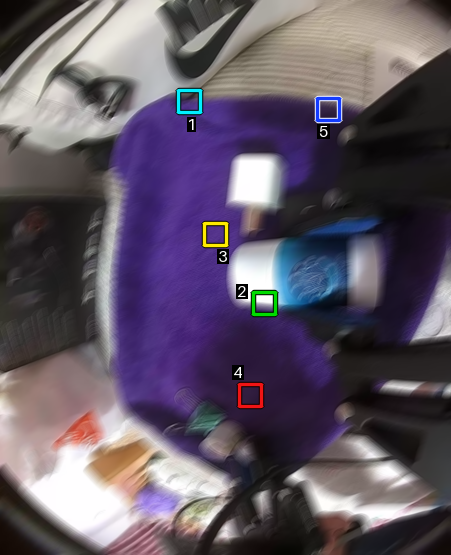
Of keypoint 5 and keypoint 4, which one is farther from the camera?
keypoint 4
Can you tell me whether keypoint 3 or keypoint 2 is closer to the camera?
keypoint 2
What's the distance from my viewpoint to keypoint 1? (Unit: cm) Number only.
11.0
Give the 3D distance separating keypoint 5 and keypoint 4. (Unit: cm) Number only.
20.7
